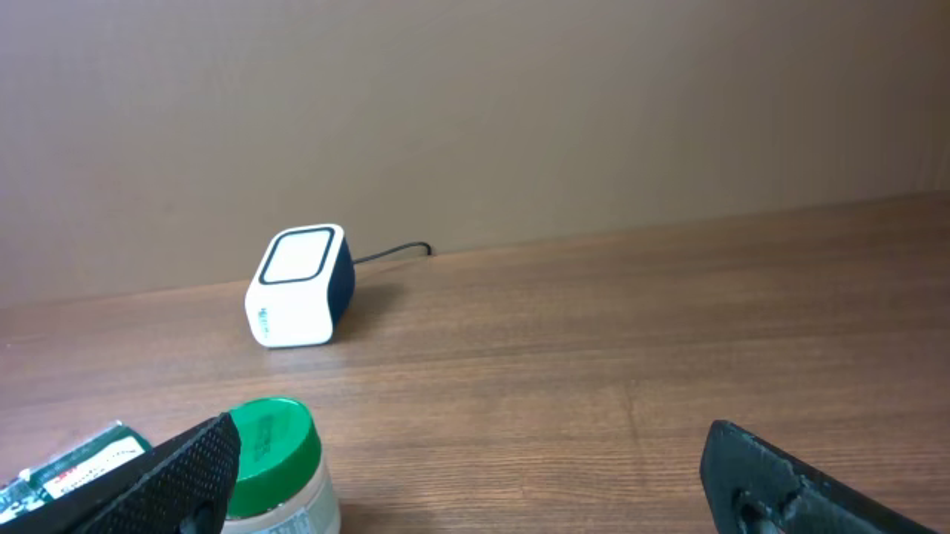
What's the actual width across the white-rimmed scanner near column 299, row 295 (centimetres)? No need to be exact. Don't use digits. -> Eleven centimetres
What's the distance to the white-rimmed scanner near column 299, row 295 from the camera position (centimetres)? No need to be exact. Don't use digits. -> Forty-seven centimetres
